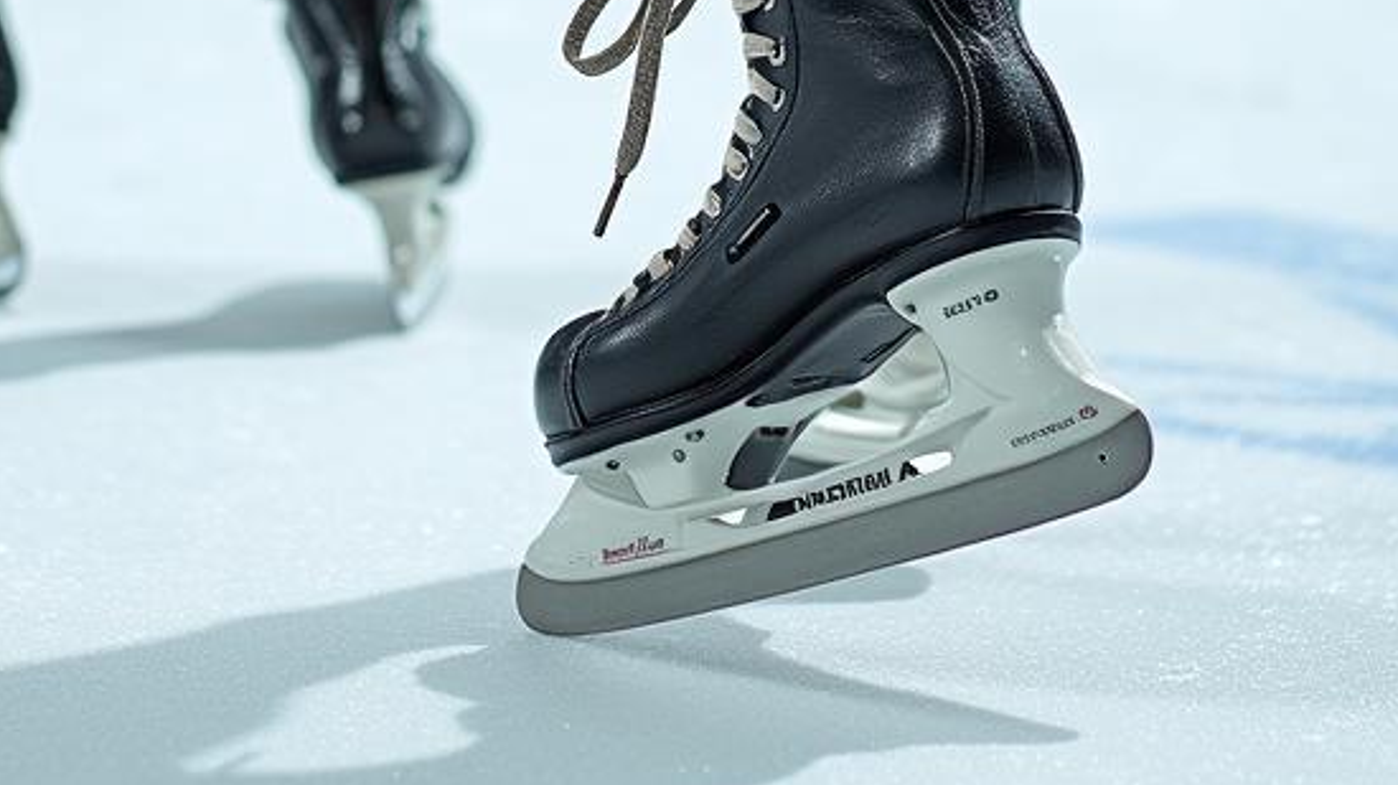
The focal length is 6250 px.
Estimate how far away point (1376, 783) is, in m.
2.10
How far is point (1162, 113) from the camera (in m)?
3.18
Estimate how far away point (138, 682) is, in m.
2.21
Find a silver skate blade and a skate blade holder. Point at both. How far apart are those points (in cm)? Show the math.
Silver skate blade: at (847, 539), depth ≈ 221.5 cm
Skate blade holder: at (873, 506), depth ≈ 220.9 cm
Gap in the image plane ≈ 1.5 cm
Depth gap = 221.5 - 220.9 = 0.6 cm
Total distance = √(gap in the image plane² + depth gap²) = √(1.5² + 0.6²) = 1.6 cm
